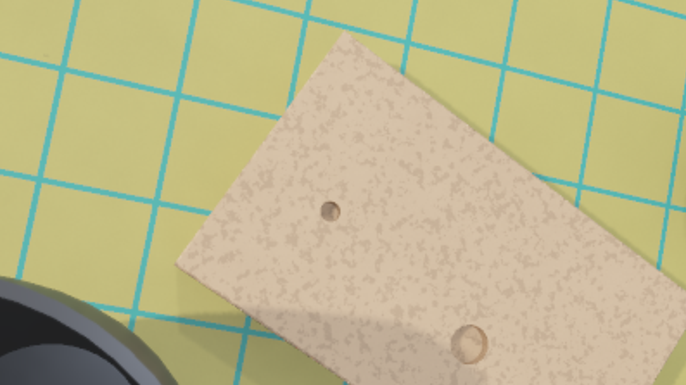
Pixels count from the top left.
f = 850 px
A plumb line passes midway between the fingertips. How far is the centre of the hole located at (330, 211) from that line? 76 mm
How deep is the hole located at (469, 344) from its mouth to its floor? 5 mm
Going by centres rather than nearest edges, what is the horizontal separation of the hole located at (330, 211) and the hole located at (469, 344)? 48 mm
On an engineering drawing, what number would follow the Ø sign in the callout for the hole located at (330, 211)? 5 mm
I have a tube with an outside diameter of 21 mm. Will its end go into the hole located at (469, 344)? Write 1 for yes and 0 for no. 0
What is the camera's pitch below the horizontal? 79°
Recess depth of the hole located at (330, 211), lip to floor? 5 mm
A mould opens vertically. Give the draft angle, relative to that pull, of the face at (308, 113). 90°
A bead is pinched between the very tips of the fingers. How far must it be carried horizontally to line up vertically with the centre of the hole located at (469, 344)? 98 mm
